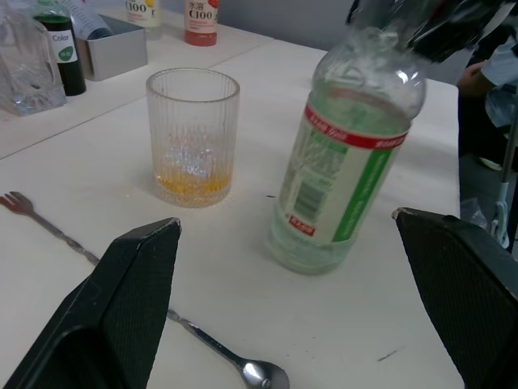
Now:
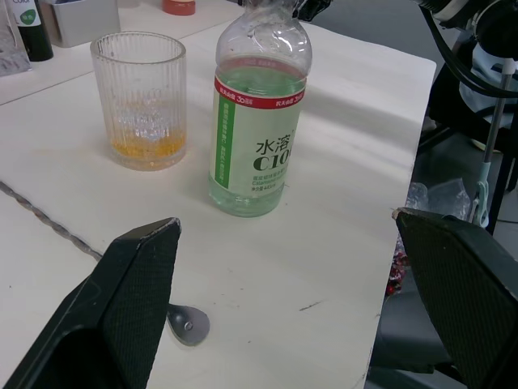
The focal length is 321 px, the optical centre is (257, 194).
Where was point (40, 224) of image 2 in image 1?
hidden
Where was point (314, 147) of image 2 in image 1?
hidden
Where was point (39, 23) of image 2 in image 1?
[75, 59]
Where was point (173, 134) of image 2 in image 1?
[220, 170]
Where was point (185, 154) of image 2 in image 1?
[229, 188]
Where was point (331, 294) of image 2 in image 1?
[406, 341]
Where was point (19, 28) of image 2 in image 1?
[58, 65]
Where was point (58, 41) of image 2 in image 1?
[90, 75]
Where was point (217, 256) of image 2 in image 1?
[280, 301]
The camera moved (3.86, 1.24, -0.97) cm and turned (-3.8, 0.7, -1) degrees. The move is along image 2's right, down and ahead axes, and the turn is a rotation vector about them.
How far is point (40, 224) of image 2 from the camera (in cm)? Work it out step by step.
In image 1: hidden, so can't triangulate
Estimated depth ~ 21.5 cm
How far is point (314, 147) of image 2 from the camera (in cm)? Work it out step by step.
In image 1: hidden, so can't triangulate
Estimated depth ~ 33.7 cm
